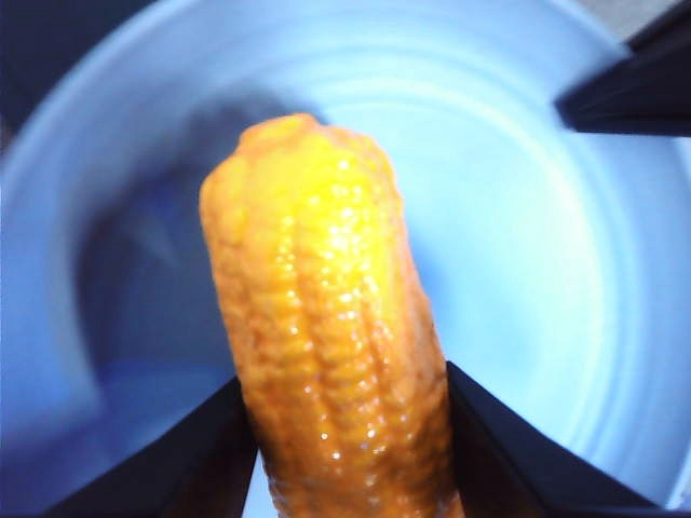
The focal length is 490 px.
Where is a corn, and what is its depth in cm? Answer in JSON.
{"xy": [329, 368], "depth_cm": 9.1}
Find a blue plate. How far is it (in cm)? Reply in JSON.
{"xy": [561, 271], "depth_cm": 17.8}
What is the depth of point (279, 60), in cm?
13.8
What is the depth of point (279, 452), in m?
0.097
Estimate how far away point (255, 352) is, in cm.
9.5
